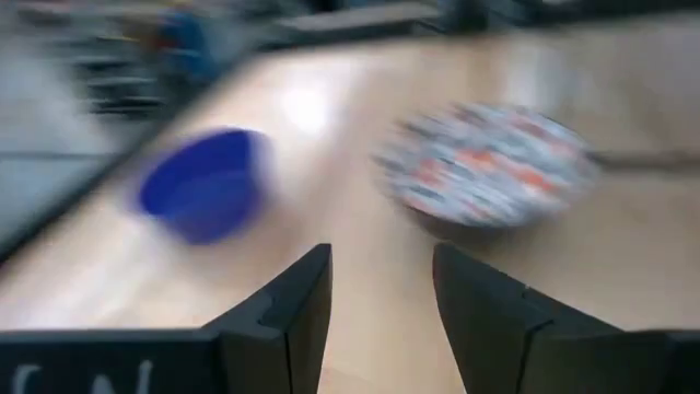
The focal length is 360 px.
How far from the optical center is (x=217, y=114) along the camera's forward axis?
525 millimetres

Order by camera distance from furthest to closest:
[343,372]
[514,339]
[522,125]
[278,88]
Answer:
[278,88]
[522,125]
[343,372]
[514,339]

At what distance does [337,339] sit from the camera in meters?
0.21

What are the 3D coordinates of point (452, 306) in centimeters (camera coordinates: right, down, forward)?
(2.5, 2.7, 8.9)

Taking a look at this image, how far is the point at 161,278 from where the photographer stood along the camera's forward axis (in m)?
0.28

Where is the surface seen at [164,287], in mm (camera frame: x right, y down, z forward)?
(-146, 67, 272)

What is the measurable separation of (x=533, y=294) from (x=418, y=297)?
0.16 meters

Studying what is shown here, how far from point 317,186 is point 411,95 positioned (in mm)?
191

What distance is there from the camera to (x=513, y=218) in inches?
7.04

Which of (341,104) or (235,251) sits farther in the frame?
(341,104)

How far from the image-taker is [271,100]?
1.724 feet

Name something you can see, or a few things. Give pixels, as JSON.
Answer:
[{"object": "floral bowl", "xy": [488, 164]}]

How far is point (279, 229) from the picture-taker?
0.30 m

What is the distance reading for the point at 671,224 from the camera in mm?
224

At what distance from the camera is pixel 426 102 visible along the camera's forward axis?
0.42 meters

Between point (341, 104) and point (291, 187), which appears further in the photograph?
point (341, 104)

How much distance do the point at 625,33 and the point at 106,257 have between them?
658 millimetres

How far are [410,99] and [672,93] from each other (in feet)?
0.84
